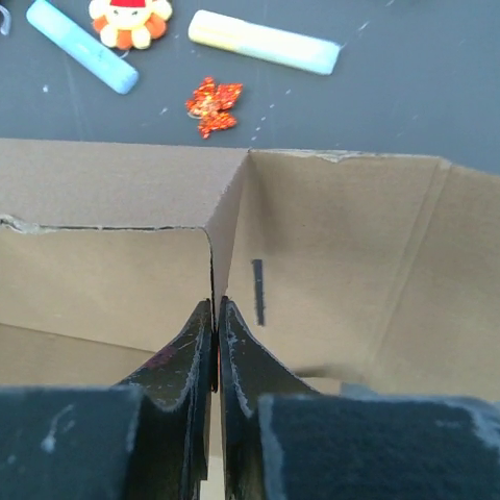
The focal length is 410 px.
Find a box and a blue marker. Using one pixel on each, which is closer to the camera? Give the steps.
Box: at (53, 260), depth ≈ 25.4 cm
Blue marker: at (74, 41), depth ≈ 33.3 cm
Depths: 25.4 < 33.3
Closer to the camera: box
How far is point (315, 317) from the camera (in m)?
0.242
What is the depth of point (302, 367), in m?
0.279
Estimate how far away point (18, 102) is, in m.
0.353
